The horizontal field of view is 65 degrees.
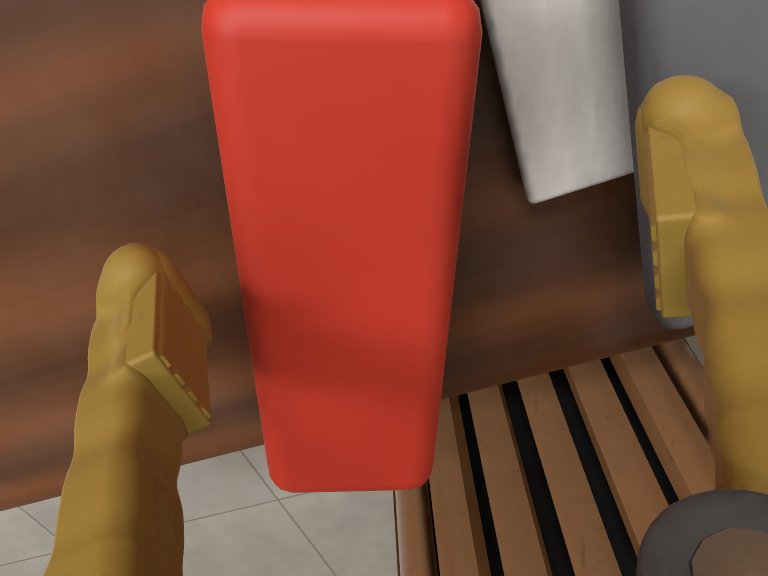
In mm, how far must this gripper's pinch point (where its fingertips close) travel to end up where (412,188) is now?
17

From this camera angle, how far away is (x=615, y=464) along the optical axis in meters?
0.370

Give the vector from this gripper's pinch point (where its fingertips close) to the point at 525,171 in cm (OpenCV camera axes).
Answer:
(3.4, -1.5, 2.2)

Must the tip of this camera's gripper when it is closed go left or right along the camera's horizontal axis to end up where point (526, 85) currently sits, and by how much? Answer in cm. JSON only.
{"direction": "right", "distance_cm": 3.1}

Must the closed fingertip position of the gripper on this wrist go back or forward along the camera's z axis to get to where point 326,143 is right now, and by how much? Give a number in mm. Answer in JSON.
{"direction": "back", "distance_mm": 22}

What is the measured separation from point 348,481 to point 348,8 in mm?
127

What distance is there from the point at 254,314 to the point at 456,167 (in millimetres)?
56

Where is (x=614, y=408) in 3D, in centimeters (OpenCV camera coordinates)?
(15.2, 7.9, 40.1)

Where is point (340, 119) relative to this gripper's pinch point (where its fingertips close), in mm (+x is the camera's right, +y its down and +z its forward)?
(-11, -15, -25)

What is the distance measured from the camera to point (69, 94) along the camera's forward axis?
15.0 cm

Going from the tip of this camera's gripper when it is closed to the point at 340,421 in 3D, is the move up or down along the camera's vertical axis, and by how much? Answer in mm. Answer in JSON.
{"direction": "down", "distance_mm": 50}

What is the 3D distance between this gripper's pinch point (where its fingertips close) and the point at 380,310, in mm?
21

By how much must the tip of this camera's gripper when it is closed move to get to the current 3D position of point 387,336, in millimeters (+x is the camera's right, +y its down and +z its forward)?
(-2, 26, 7)

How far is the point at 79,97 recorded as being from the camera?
0.150 meters

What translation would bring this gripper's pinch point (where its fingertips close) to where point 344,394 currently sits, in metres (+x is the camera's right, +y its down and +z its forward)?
(-0.013, 0.042, 0.018)

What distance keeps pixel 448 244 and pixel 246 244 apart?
42 mm

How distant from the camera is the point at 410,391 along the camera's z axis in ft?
0.504

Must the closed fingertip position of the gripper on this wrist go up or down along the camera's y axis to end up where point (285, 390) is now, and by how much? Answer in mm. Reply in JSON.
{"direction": "down", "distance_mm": 41}

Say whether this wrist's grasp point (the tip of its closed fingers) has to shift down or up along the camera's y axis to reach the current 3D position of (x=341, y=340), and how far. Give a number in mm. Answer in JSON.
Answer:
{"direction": "down", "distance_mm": 27}

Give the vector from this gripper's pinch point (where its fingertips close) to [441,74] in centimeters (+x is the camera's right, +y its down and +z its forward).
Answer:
(0.7, -2.2, -2.9)
